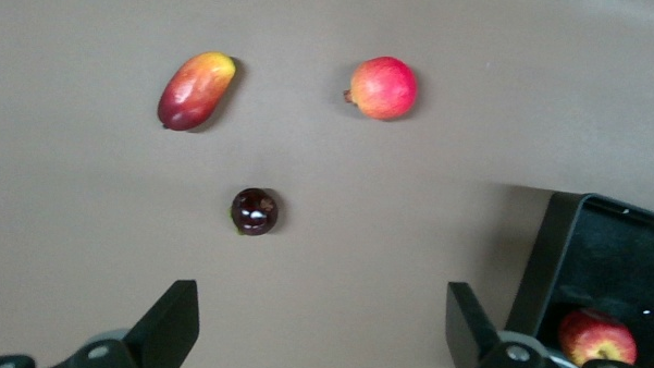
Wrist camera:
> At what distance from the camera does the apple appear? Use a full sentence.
The apple lies at roughly 46.3 cm from the camera.
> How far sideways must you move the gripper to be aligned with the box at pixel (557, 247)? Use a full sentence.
Lining my fingers up with the box takes a sideways move of 23.2 cm right.
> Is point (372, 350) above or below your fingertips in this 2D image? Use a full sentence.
Point (372, 350) appears below the fingertips in the 2D image.
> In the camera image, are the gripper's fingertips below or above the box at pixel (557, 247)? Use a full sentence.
In the camera image, the gripper's fingertips are below the box at pixel (557, 247).
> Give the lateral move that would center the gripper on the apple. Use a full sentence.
The off-center distance of the apple from the gripper centerline is 28.1 cm right.
